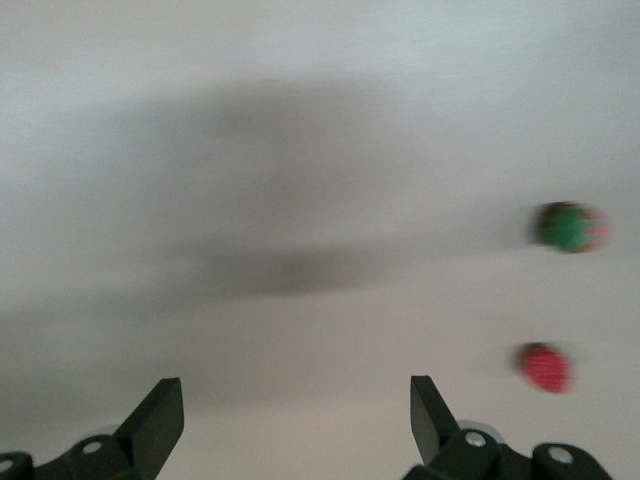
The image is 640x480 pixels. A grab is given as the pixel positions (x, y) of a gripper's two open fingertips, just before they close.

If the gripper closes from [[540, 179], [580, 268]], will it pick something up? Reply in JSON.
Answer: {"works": true}

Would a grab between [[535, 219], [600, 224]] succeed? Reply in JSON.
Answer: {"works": true}

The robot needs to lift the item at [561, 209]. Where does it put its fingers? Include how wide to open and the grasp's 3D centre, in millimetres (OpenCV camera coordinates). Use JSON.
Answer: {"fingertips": [[530, 228], [602, 223]], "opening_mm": 45, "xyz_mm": [158, -10, 249]}

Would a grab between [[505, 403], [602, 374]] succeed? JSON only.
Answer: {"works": false, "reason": "misses"}

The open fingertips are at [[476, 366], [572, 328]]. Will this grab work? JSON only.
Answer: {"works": false, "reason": "misses"}

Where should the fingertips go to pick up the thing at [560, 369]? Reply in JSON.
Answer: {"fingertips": [[511, 376], [575, 348]]}

